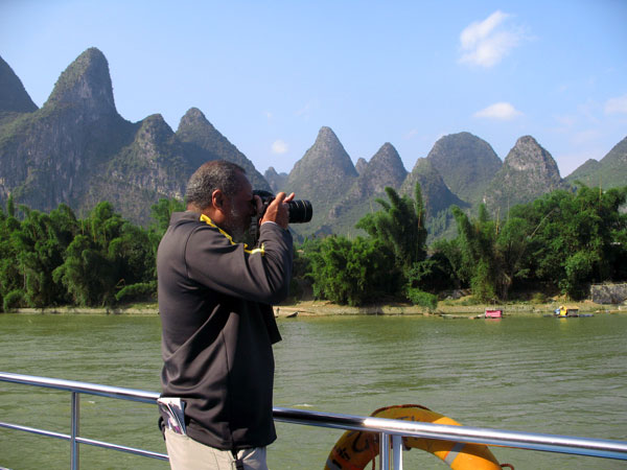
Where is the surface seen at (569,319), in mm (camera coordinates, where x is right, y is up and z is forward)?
(9185, -3024, 19984)

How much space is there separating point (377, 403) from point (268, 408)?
23.6 ft

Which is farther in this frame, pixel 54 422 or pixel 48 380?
pixel 54 422

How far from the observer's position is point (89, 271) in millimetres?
26734

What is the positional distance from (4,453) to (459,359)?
8857mm

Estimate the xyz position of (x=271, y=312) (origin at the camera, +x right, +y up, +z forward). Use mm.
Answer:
(-99, -182, 1301)

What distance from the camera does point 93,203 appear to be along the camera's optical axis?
70188 mm

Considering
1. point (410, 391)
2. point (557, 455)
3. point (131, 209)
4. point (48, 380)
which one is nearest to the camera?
point (48, 380)

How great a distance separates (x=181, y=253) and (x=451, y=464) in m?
0.83

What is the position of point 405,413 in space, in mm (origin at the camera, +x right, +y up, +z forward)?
(248, -479, 1493)

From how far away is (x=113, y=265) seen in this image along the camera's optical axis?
28109mm

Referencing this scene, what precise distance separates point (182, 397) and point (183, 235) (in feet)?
1.16

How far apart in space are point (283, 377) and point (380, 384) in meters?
1.86

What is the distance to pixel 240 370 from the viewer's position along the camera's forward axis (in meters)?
1.18

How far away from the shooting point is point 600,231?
24.8 metres

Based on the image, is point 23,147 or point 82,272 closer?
point 82,272

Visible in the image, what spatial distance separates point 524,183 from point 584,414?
63.6 m

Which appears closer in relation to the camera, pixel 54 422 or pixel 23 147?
pixel 54 422

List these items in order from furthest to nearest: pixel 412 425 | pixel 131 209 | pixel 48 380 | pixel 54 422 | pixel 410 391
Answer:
pixel 131 209 > pixel 410 391 > pixel 54 422 > pixel 48 380 > pixel 412 425

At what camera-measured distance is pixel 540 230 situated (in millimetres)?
26453

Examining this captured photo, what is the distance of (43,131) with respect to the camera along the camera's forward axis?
74.8 meters

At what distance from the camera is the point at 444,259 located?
2739 cm

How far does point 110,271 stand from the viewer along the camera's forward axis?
90.6 ft
